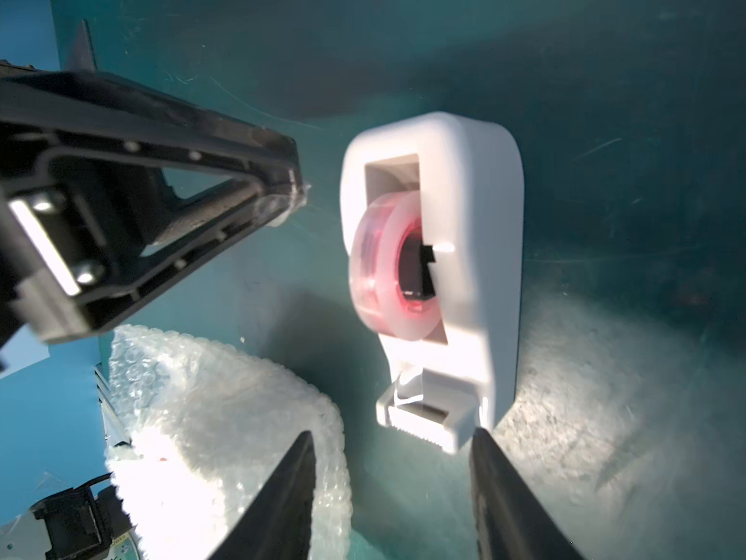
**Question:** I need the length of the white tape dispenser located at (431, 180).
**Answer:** 108 millimetres

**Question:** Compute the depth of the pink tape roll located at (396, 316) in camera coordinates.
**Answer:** 108 millimetres

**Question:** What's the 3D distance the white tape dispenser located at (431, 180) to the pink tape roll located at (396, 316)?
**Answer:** 43 millimetres

